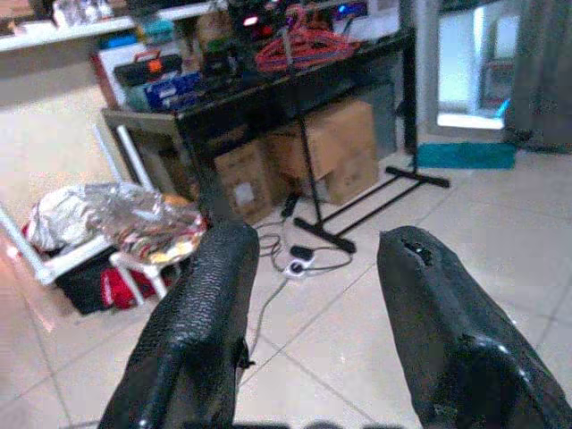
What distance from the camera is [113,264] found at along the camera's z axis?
53.63 inches

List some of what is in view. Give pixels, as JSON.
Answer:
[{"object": "boxes", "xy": [336, 141]}]

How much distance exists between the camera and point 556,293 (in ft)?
3.513

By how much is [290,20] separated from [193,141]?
1.762 feet

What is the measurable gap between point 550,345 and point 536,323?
2.83 inches

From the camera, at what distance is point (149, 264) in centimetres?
117.4

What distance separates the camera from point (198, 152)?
1.182 metres

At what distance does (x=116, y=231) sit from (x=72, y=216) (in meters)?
0.291

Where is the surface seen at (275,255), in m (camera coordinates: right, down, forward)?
(-0.064, 0.170, 1.492)

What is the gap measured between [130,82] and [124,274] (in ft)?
2.382

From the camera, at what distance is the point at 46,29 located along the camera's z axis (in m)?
1.308

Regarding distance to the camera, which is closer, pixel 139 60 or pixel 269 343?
pixel 269 343

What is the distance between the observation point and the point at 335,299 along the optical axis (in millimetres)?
1222

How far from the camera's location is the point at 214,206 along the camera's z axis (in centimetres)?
126.9

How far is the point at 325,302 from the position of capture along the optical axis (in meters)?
1.219

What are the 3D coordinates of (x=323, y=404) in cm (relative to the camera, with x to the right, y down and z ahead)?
(8.1, 49.0, 93.5)

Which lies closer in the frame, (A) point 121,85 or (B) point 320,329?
(B) point 320,329
